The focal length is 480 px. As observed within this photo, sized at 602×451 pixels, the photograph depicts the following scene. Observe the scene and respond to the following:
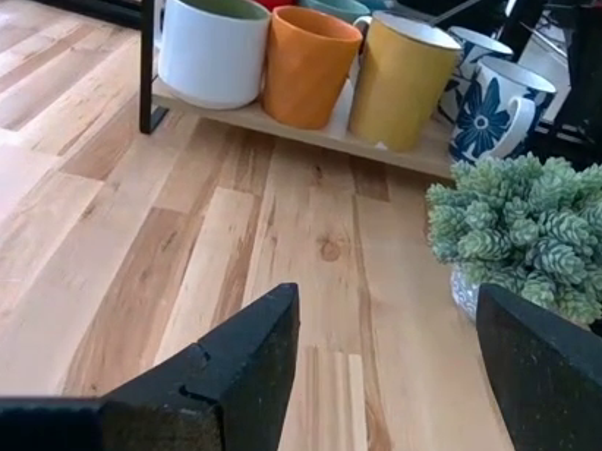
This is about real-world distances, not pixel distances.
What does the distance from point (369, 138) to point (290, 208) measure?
0.118m

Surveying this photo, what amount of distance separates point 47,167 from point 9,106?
0.109 metres

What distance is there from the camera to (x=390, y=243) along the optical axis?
0.448 m

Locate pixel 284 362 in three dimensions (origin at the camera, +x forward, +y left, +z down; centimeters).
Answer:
(9.0, 0.3, 2.6)

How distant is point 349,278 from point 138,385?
33.7 centimetres

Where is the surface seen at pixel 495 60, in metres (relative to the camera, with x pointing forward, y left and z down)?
(0.481, -0.206, -0.175)

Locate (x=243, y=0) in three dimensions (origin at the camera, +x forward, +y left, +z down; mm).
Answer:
(488, 57, -229)

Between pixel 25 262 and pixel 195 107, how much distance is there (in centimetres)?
21.3

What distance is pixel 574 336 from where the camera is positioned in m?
0.074

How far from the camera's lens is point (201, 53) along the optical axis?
0.438 metres

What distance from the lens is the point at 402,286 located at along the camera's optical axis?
40.3 centimetres

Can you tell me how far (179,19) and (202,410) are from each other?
0.434m

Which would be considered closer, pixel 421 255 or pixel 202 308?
pixel 202 308

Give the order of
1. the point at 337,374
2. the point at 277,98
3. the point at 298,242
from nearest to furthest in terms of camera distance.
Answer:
the point at 337,374, the point at 298,242, the point at 277,98

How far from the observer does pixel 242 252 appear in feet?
1.284

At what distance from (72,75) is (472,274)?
0.489 metres

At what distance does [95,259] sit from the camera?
13.76 inches

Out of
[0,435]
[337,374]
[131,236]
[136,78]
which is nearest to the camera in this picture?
[0,435]

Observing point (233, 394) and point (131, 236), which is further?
point (131, 236)

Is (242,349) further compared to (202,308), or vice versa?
(202,308)

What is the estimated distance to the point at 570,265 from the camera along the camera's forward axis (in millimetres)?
286

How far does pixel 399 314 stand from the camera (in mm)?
375

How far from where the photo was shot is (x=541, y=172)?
0.327 metres
